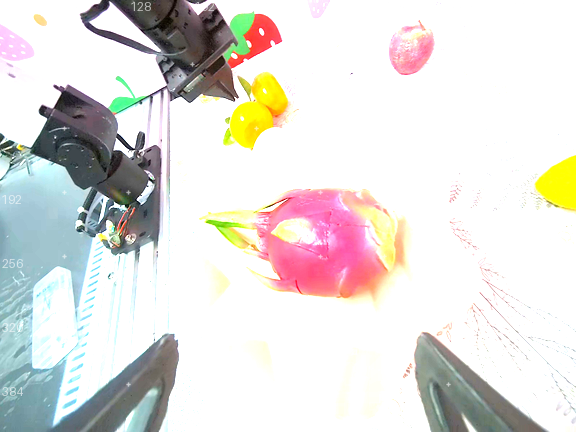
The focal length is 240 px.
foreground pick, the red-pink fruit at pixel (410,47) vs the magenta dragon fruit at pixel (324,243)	The magenta dragon fruit.
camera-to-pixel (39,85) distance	0.261 metres.
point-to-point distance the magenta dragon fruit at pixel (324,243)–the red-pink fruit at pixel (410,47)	0.302 metres.
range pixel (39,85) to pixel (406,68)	0.441 metres.
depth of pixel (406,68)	0.333 metres.
